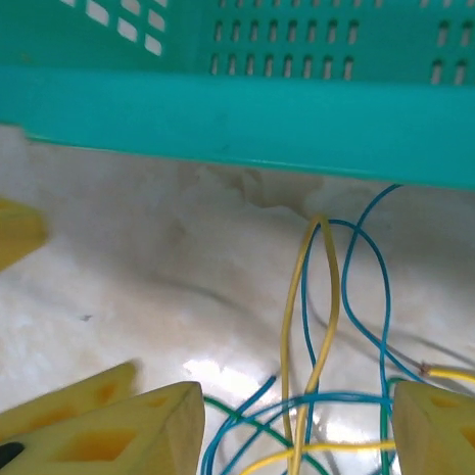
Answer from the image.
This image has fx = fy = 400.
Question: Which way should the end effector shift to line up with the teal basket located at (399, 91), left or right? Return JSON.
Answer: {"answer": "right"}

